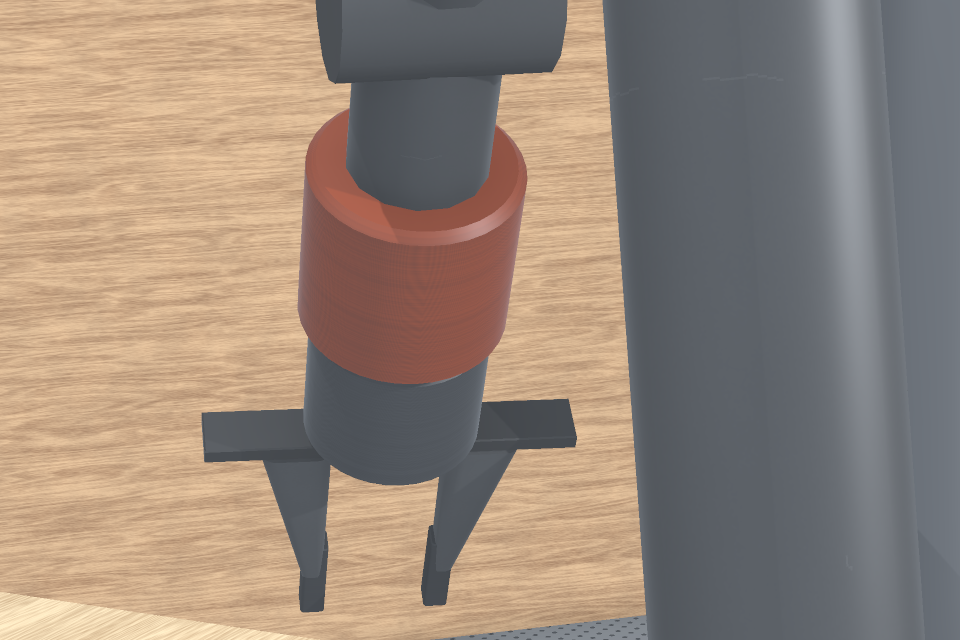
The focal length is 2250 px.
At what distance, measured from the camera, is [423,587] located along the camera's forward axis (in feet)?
2.747

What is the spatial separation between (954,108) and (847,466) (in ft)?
1.181

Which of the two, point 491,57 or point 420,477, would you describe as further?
point 420,477

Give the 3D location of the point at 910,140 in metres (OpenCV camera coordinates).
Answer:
(0.131, -0.054, 0.681)

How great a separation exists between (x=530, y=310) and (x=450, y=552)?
299.4 cm

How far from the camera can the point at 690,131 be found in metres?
0.340

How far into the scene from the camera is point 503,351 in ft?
12.494

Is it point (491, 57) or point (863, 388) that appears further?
point (491, 57)

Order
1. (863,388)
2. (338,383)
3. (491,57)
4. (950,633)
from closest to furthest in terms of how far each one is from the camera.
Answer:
1. (863,388)
2. (491,57)
3. (950,633)
4. (338,383)

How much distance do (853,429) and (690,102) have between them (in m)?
0.055

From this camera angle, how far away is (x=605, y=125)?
12.406 feet

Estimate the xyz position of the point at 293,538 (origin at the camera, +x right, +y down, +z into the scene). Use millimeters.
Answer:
(-66, 77, 797)

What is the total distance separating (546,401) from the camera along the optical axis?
0.784m

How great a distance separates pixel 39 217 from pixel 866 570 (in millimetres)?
3339

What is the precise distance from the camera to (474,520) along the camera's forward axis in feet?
2.632

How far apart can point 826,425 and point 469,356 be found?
14.67 inches

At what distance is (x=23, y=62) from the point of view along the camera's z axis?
3.537 m

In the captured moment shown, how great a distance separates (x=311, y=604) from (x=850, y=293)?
51.4cm

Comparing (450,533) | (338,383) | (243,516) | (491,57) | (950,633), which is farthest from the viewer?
(243,516)

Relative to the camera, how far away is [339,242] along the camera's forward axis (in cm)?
67.2

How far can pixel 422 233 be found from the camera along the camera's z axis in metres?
0.662

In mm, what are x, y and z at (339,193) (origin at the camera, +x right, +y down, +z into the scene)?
(-42, -38, 670)
